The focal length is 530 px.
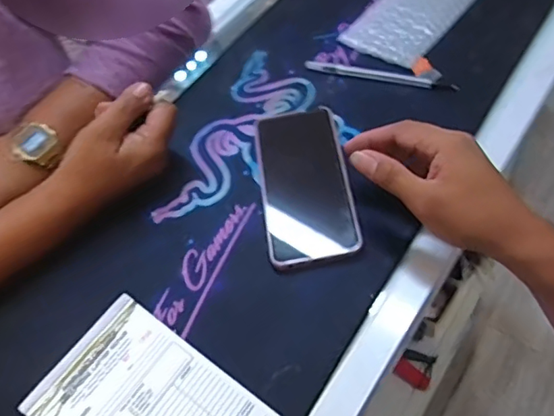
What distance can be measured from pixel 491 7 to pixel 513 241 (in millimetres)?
332

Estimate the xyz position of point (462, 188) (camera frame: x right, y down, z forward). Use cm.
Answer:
(12.9, -1.3, 35.8)

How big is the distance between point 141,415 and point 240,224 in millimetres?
165

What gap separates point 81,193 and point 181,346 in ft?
0.490

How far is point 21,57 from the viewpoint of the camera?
0.499 metres

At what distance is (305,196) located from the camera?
55.3cm

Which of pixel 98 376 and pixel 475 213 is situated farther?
pixel 98 376

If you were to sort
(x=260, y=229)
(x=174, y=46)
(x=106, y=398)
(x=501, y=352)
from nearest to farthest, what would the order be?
(x=106, y=398), (x=260, y=229), (x=174, y=46), (x=501, y=352)

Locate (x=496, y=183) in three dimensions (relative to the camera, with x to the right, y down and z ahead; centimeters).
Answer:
(15.8, -1.8, 36.7)

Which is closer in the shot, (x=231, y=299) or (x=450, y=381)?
(x=231, y=299)

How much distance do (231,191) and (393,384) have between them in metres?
0.748

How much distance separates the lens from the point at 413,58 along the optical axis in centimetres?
52.8

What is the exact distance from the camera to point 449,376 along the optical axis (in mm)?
1296

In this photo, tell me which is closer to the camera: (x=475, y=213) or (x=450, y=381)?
(x=475, y=213)

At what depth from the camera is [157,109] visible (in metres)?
0.468

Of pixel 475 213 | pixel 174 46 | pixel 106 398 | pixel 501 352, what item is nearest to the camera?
pixel 475 213

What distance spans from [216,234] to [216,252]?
18 millimetres

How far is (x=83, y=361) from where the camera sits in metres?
0.425

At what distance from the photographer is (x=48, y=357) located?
1.428ft

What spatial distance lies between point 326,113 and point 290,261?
6.14 inches

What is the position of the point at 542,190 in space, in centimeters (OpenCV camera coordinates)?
(82.1, -5.5, 156.5)

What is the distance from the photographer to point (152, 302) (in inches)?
17.49

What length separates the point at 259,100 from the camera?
54.4 centimetres
